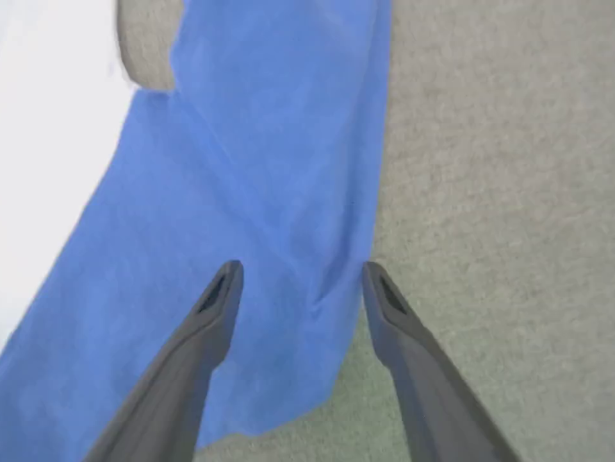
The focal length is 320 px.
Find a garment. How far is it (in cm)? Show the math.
Location: (240, 180)
Endpoints: (95, 192), (352, 329)
Size in pixels = √((352 − 95)² + (329 − 192)²) = 291 px
Actual size ≈ 11.4 cm
Distance from the camera = focal length × actual size / size in pixels = 320 × 11.4 / 291 = 12.5 cm
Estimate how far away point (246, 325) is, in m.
0.114
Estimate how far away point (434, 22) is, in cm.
13.5
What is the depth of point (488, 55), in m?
0.130
